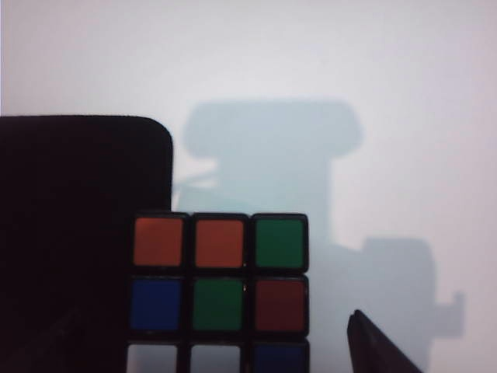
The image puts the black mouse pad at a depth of 16.6 cm.
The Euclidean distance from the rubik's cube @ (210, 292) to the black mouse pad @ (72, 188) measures 9.7 cm.
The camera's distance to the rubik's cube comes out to 10.8 cm.
